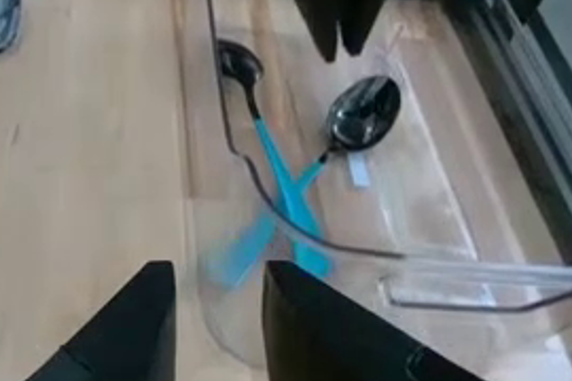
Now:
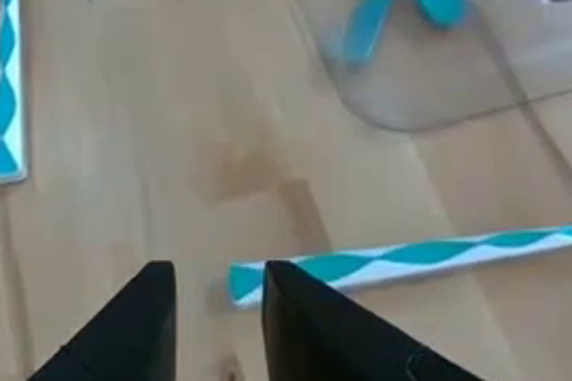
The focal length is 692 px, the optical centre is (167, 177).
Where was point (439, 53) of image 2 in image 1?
hidden
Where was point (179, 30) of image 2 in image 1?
[82, 200]
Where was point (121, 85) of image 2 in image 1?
[13, 232]
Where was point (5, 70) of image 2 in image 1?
out of view
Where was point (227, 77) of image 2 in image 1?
[111, 259]
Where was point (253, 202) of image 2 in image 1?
out of view
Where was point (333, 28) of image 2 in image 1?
[216, 247]
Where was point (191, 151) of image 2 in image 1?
[55, 317]
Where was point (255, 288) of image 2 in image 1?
out of view
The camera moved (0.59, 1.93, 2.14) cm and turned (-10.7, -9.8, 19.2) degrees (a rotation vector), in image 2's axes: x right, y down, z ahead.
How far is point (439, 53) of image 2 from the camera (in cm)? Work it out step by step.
Same point in image 1: hidden, so can't triangulate
Estimated depth ≈ 28.6 cm
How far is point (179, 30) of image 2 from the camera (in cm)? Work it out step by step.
Same point in image 1: (82, 200)
Lens distortion: small
Without the rotation = (82, 200) rotated by (10.7, 9.8, -19.2) degrees = (189, 79)
Shift in y = 79 - 30 = 49 px
Pixels from centre = 79 - 177 = -98 px
Depth = (focal length * move down - pixels from centre * move ahead) / shift = (692 * 1.93 - (-98) * 2.14) / 49 = (1335.56 - (-209.72)) / 49 = 1545.28 / 49 = 31.5 cm
